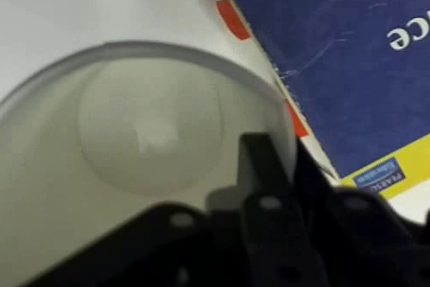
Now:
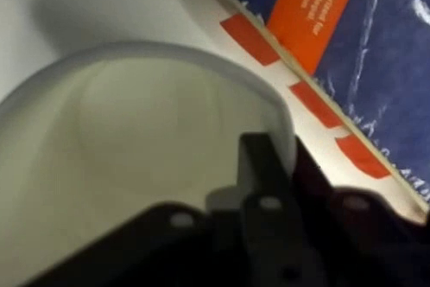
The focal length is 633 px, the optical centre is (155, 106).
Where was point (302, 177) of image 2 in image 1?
on the gripper
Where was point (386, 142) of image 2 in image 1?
[245, 4]
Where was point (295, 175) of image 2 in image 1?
on the gripper
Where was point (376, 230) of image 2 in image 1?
on the gripper
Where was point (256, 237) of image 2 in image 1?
on the gripper
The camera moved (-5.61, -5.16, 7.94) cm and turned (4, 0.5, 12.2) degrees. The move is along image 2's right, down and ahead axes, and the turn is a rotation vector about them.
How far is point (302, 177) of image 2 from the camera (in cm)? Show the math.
Match in image 1: it moves with the camera, so can't triangulate
Estimated depth ≈ 14.2 cm
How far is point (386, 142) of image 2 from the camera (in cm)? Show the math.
Match in image 1: (245, 4)
Lens distortion: small
With the camera's turn undone = (245, 4) rotated by (-4, -0.5, -12.2) degrees = (220, 33)
Disparity in x = 220 − 386 = -166 px
Pixels from centre = 220 − 155 = 65 px
Depth = (focal length × move right − pixels from centre × move ahead) / disparity = (633 × (-5.61) − 65 × 7.94) / (-166) = (-3551.13 − 516.1) / (-166) = -4067.23 / (-166) = 24.5 cm
